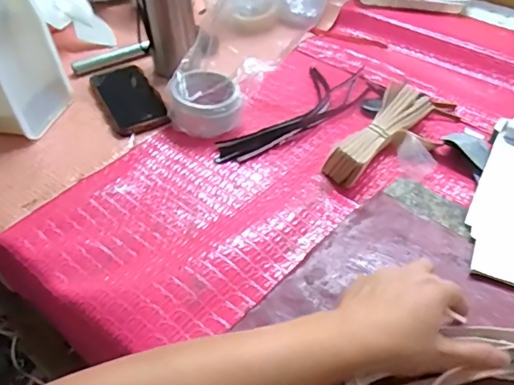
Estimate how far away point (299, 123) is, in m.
0.680
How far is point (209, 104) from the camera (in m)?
0.638
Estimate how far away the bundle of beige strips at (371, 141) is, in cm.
63.0
